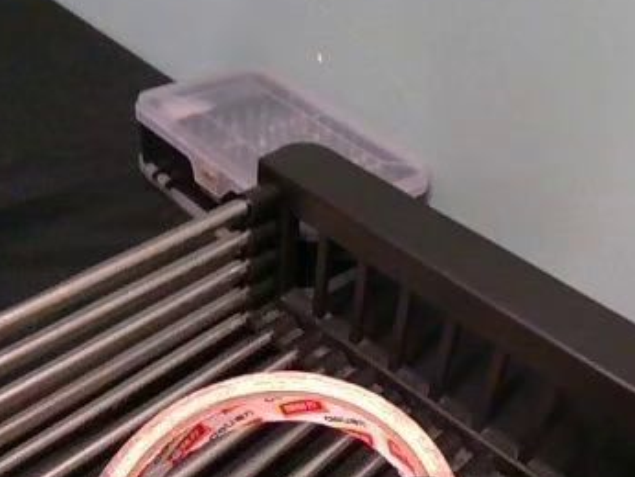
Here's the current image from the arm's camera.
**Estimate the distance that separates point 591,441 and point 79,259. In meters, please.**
0.274 metres.

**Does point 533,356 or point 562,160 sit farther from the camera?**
Point 562,160.

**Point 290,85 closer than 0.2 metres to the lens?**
Nope.

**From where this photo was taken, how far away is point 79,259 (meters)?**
0.396 metres.

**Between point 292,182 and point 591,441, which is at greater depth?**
Point 292,182.

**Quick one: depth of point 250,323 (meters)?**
0.342 metres.

